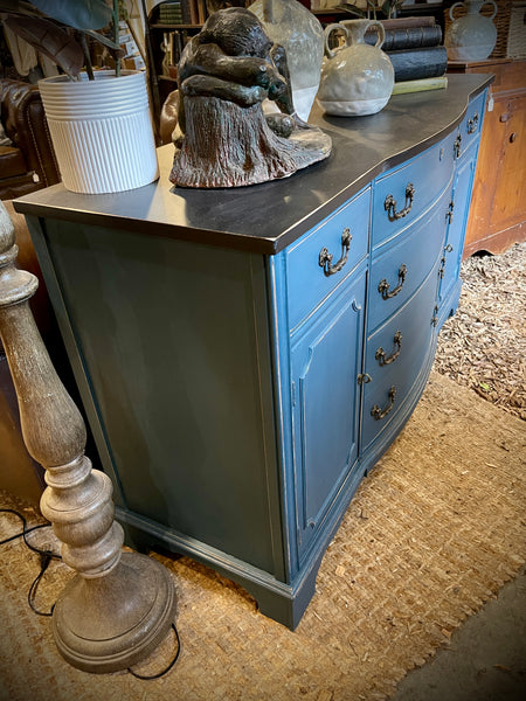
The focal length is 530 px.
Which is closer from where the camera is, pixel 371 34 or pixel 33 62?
pixel 371 34

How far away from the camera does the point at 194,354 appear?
0.94 metres

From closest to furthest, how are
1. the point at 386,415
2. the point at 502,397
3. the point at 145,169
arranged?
the point at 145,169
the point at 386,415
the point at 502,397

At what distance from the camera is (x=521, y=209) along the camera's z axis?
287cm

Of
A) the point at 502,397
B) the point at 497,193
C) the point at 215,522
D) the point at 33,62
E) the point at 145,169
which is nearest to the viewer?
the point at 145,169

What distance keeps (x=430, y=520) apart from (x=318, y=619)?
1.43 feet

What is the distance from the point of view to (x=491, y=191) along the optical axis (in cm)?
262

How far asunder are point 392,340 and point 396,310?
3.3 inches

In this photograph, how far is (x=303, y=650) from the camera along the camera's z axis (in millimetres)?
1162

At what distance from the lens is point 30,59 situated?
14.7ft

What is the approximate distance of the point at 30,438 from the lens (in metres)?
0.93

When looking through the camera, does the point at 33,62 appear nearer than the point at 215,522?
No

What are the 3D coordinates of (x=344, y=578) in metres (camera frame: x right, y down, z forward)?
(0.20, 0.57, 1.31)

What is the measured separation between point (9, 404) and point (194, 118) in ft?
2.61

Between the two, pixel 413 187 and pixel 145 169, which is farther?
pixel 413 187

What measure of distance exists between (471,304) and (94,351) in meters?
1.97

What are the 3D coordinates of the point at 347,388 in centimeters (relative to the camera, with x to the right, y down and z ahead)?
(20, 9, 123)

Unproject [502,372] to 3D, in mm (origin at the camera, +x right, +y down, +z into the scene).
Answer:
(925, 84, 2047)

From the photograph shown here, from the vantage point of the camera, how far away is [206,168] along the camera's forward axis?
95 centimetres

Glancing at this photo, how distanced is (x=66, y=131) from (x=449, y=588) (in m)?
1.29

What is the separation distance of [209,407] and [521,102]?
2339 millimetres

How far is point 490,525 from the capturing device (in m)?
1.44

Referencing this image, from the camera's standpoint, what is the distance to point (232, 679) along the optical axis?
111 cm
